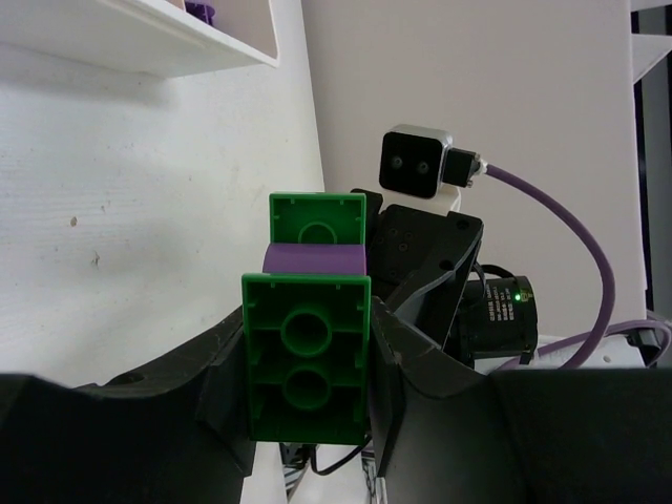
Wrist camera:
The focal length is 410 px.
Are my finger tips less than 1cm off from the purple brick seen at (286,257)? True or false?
false
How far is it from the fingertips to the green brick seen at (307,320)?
0.036m
